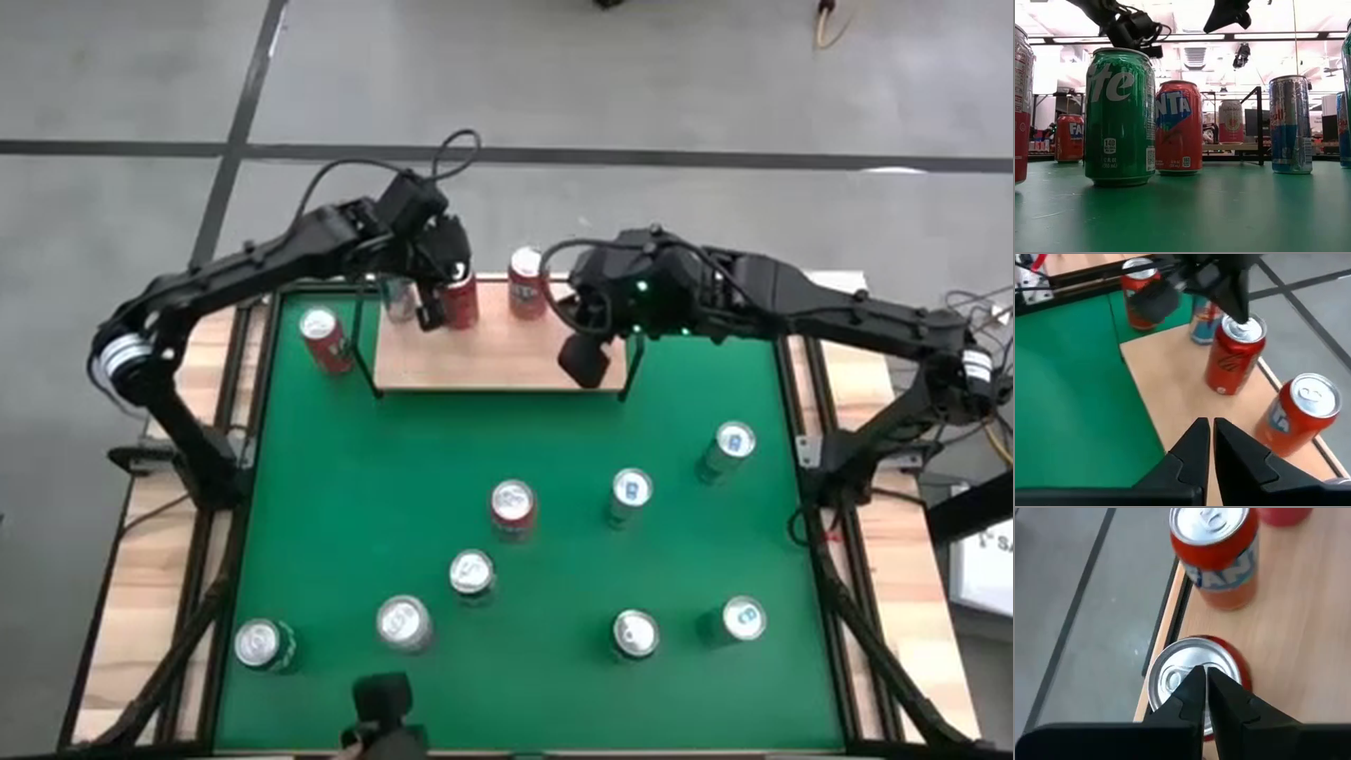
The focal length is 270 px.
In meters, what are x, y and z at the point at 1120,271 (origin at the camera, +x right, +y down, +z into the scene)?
(-0.139, -0.241, 0.612)

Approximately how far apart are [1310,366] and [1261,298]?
59.2 centimetres

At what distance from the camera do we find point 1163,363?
1.454 feet

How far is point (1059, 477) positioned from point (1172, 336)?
0.279 metres

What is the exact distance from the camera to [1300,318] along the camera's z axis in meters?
1.760

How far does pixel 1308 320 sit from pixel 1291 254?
2.386 feet

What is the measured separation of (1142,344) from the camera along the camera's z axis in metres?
0.462

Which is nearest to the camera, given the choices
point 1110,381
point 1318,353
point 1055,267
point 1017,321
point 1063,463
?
point 1063,463

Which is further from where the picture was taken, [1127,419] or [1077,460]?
[1127,419]

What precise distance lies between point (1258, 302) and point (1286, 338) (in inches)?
13.21

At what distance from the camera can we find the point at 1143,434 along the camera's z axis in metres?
0.423

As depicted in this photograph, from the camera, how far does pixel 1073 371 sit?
479mm

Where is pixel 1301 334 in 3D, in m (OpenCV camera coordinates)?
(0.735, -0.281, 1.681)

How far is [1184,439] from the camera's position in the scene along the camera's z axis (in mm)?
84

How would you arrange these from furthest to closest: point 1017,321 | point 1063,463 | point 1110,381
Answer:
point 1017,321, point 1110,381, point 1063,463

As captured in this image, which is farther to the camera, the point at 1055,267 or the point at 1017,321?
the point at 1055,267

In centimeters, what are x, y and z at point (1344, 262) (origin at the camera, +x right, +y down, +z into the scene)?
(128.2, -94.0, 214.1)

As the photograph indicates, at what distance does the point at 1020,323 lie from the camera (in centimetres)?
53.4

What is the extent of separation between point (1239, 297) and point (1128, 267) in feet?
0.783

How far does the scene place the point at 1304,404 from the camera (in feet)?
0.909

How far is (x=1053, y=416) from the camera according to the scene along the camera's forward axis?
1.419ft

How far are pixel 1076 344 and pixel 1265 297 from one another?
63.57 inches

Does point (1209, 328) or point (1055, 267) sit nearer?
point (1209, 328)
